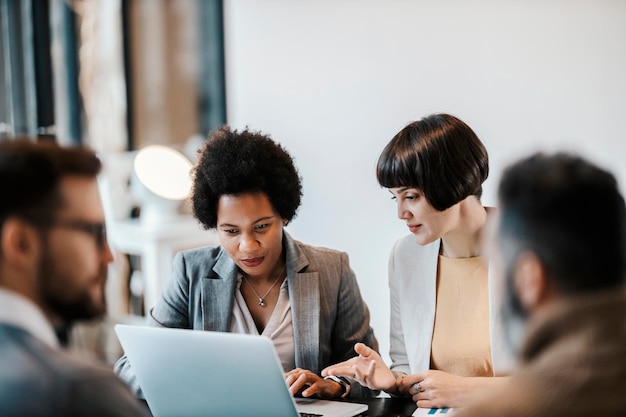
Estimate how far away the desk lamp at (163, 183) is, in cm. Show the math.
Edges: (153, 144), (153, 224)
Real size ≈ 36.3 cm
Size in the image = 224 - 144 = 80 px
Focal length ≈ 810 px
Distance = focal length · real size / size in the image = 810 · 36.3 / 80 = 367.5 cm
